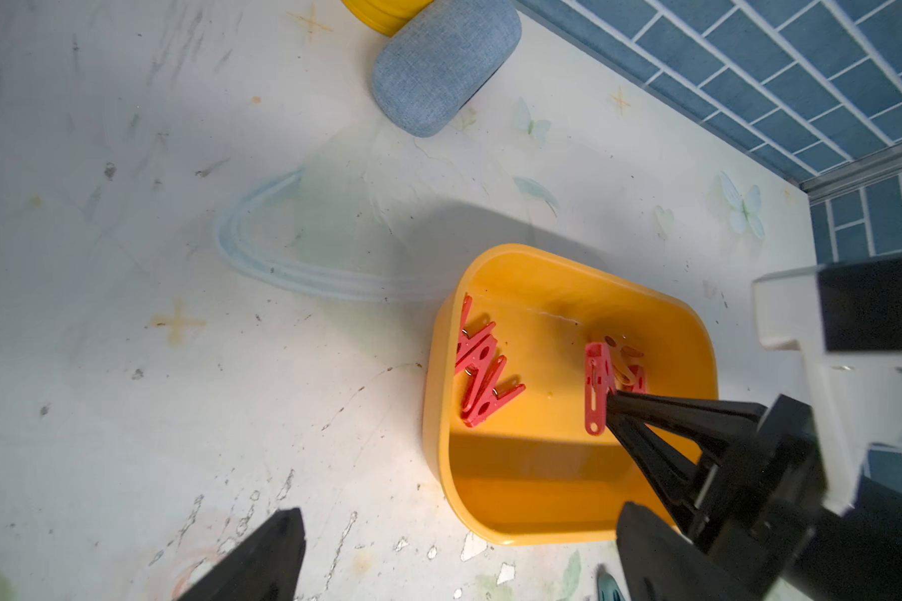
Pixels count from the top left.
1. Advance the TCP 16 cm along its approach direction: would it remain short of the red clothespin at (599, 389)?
No
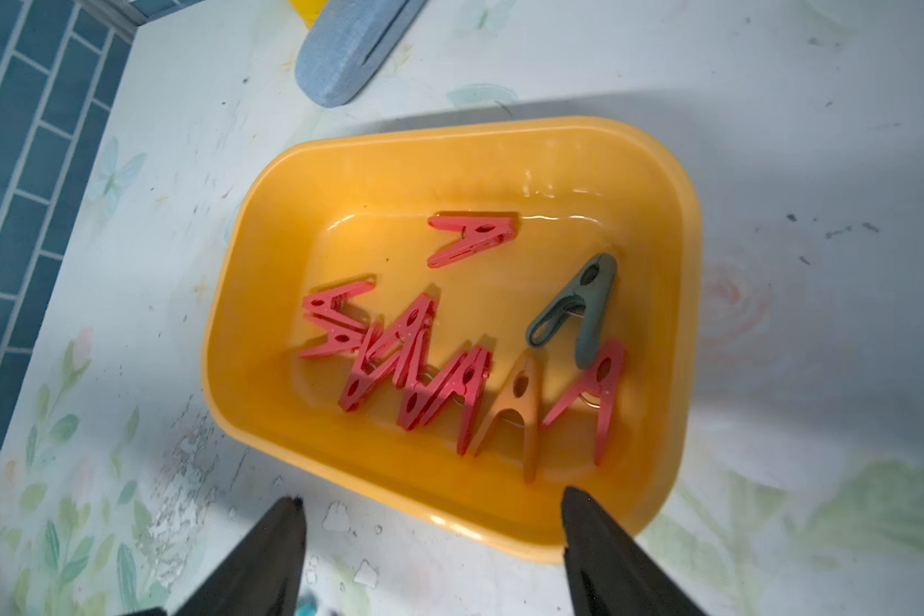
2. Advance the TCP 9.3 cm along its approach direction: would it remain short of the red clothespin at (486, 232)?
Yes
